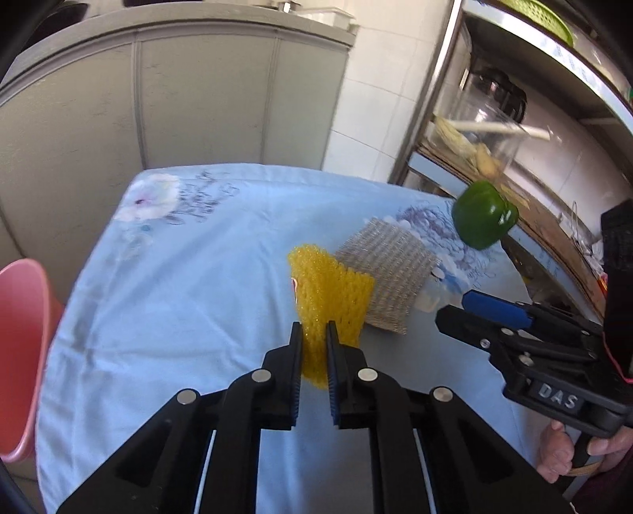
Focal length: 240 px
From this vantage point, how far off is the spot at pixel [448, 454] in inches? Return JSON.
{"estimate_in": 1.7}
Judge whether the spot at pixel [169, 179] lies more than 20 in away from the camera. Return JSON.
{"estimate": false}
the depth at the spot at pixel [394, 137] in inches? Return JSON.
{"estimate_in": 31.3}
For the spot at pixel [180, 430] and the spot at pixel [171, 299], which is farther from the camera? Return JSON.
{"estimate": "spot at pixel [171, 299]"}
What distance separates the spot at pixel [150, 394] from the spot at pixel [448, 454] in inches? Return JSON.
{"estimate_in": 6.1}
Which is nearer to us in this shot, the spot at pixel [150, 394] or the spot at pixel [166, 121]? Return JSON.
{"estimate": "spot at pixel [150, 394]"}
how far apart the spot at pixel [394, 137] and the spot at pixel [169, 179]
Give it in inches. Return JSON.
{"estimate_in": 32.6}
